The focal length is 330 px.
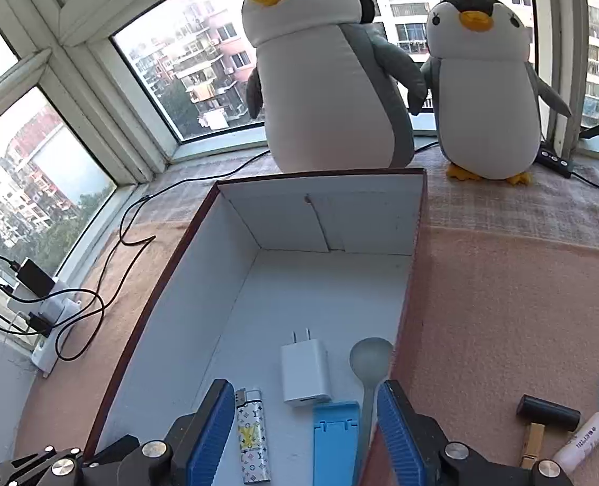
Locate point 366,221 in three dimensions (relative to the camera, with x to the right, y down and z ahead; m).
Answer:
(0.058, -0.019, 0.282)

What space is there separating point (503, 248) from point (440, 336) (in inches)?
4.48

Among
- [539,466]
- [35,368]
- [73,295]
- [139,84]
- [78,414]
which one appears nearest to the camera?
[539,466]

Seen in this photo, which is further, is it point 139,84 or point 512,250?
point 139,84

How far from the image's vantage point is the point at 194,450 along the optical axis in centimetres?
6.9

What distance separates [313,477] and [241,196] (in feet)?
0.823

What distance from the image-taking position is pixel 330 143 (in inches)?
13.82

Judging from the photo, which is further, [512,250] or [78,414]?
[78,414]

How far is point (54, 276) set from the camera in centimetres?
48.4

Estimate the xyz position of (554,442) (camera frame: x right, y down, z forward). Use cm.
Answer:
(18.7, 13.3, 14.8)

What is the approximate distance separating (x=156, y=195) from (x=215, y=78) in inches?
9.48

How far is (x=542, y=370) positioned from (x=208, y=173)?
0.543m

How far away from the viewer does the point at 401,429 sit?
0.257 feet

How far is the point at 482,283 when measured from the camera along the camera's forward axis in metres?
0.256

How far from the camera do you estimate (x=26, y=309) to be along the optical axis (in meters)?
0.369

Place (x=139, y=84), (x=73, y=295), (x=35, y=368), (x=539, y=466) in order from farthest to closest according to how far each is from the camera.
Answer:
(x=139, y=84)
(x=73, y=295)
(x=35, y=368)
(x=539, y=466)

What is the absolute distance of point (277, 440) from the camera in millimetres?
223

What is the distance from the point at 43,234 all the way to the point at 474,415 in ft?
2.247

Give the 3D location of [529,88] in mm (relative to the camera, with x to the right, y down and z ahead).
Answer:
(223, -167, 239)

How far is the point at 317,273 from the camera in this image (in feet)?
1.048

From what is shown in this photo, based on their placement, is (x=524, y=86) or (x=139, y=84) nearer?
(x=524, y=86)

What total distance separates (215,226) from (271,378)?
0.481ft

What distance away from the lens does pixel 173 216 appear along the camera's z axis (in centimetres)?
49.8
